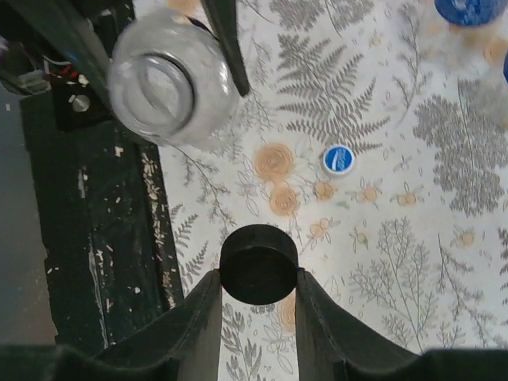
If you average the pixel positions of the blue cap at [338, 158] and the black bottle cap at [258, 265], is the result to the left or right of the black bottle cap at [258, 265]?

Right.

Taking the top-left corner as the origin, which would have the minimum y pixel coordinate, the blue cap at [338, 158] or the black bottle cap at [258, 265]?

The blue cap.

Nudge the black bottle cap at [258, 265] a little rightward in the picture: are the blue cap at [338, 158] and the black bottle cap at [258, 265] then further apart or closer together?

Closer together.

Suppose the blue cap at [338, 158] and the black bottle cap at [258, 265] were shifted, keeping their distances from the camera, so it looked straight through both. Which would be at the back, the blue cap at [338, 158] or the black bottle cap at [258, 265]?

The blue cap.

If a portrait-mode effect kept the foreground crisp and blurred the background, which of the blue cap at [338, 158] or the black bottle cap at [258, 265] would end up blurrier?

The blue cap.

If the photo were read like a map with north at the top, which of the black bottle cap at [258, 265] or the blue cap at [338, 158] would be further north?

The blue cap.

